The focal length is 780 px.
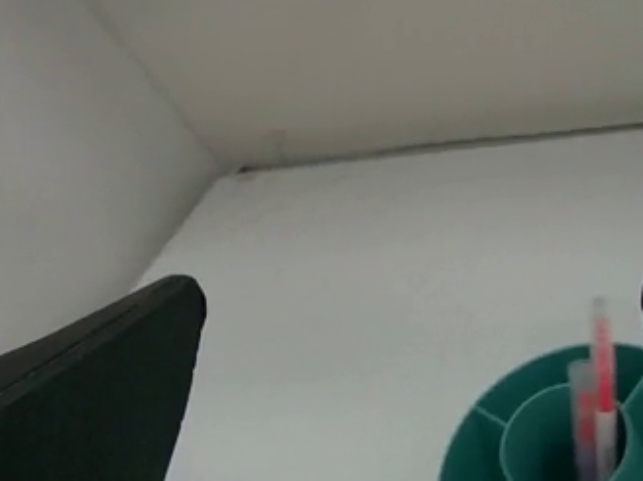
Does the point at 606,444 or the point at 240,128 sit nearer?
the point at 606,444

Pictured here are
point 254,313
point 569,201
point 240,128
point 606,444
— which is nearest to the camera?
point 606,444

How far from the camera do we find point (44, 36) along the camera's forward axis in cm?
86.4

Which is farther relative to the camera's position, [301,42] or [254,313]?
[301,42]

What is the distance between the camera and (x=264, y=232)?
833 millimetres

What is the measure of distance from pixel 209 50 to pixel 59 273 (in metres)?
0.285

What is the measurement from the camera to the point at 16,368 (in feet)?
0.346

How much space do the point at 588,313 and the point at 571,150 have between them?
0.203 meters

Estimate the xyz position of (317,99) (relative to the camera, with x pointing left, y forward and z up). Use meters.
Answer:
(0.003, 0.857, 0.156)

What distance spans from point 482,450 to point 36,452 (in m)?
0.341

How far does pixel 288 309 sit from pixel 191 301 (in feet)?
1.860

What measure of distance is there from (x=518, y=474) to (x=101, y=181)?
66.6 centimetres

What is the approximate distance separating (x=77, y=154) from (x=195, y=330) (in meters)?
0.776

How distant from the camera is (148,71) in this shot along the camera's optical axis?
37.64 inches

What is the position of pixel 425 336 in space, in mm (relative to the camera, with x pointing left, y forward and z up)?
(-81, 602, -74)

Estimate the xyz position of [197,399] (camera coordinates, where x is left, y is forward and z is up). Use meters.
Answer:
(0.101, 0.685, -0.132)

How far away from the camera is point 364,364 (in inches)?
24.20

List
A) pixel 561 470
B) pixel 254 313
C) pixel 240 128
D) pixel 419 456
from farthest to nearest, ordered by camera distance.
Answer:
pixel 240 128 → pixel 254 313 → pixel 419 456 → pixel 561 470

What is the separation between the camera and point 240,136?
967 mm

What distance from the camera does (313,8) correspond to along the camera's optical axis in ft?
2.500

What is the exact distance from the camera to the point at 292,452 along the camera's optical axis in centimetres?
58.6

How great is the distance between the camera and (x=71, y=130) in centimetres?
88.3

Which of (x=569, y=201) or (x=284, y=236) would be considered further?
(x=284, y=236)
